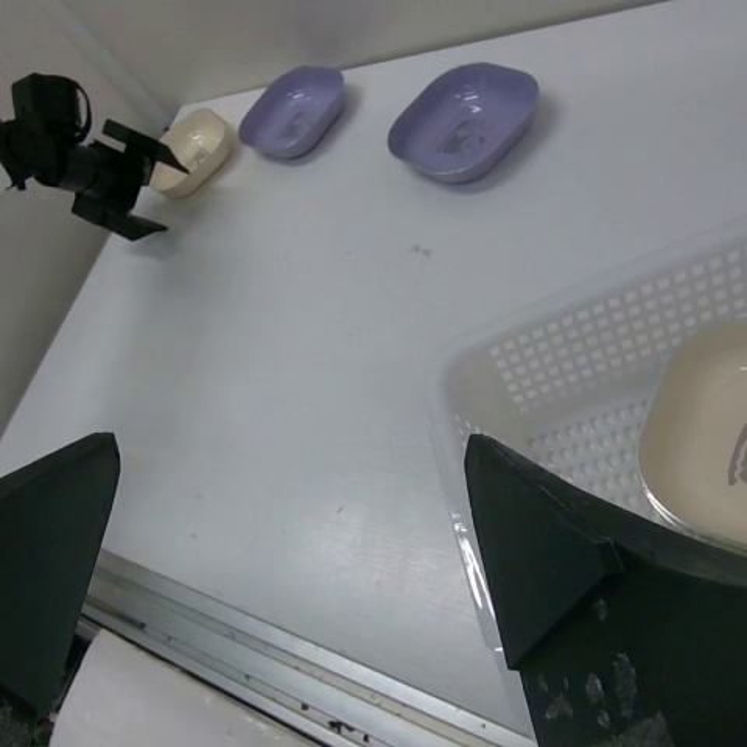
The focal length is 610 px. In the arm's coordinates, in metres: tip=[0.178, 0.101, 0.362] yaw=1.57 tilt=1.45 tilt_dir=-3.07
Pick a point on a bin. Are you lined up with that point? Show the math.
Bin: pixel (579, 375)
Spot straight below the gripper: (564, 641)
Gap right in the picture: about 0.052 m
Gap up in the picture: about 0.171 m
Picture right, in the arm's axes = (cos(yaw), sin(yaw)) = (cos(1.57), sin(1.57)) = (0.001, 1.000)
Picture up, in the arm's axes = (-sin(yaw), cos(yaw)) = (-1.000, 0.001)
Move = gap right * picture right + gap up * picture up = 0.052 * (0.001, 1.000) + 0.171 * (-1.000, 0.001) = (-0.171, 0.052) m
Goal = tip + move = (0.178, 0.101) + (-0.171, 0.052) = (0.007, 0.153) m
Distance to move = sqrt((-0.171)^2 + 0.052^2) = 0.179 m
Lined up (within 0.02 m)? 0.179 >= 0.02, so no
